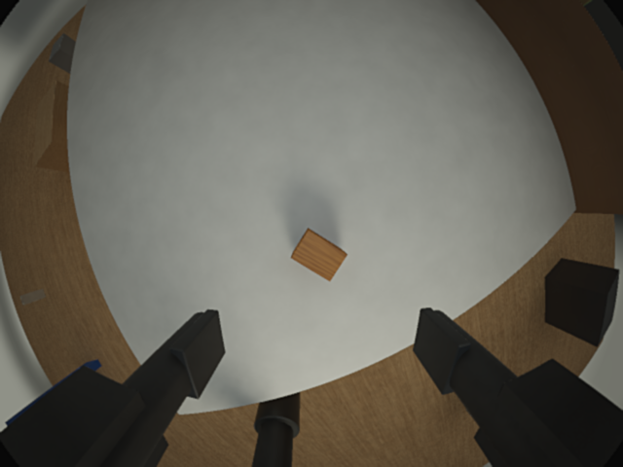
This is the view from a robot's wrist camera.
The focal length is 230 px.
How far is the block at 318,255 from where the picture was taken? Measure in centimetres. Digits only. 27.7
What's the z-distance of the point at 127,245 from the camera? Measure in centimetres. Digits only. 32.2
What depth does the camera see the point at 543,231 at? Measure in centimetres. Digits only. 34.0
Is distance camera to the point at 140,113 smaller than 18 centimetres? Return a boolean. false
The point at 525,350 and the point at 102,160: which one is nearer to the camera? point at 102,160
Checking: how far is the point at 259,417 from my camera right now? Measure in centimetres. Digits only. 33.3
Please determine how far apart the point at 102,160 and the block at 318,255 are. Measure in centimetres. Digits only. 45.2
Compute the depth of the point at 356,113 in camera coordinates. Measure in centimetres. Digits only. 31.7
